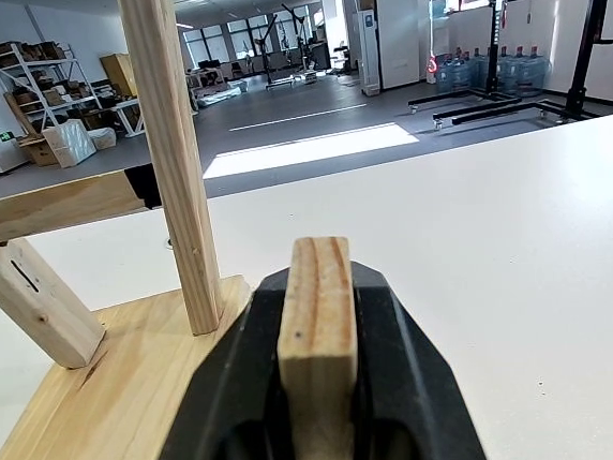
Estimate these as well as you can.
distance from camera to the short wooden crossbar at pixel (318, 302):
6.9 cm
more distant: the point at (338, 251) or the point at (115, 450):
The point at (115, 450)
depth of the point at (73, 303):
23.6 cm
